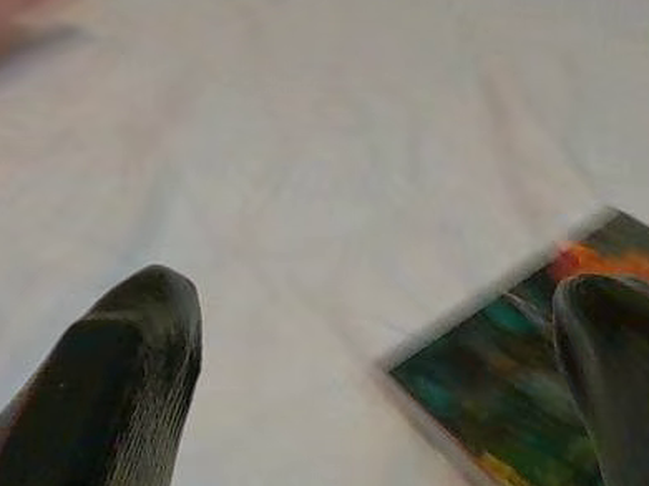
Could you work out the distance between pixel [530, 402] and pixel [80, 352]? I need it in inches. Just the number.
10.1
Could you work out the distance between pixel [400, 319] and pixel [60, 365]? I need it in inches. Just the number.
10.9
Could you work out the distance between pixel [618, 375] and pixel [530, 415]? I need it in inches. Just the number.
8.7
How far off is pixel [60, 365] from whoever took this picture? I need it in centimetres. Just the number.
7.1
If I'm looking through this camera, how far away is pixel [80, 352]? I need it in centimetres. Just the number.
7.3
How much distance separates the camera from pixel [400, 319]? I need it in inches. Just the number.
13.3
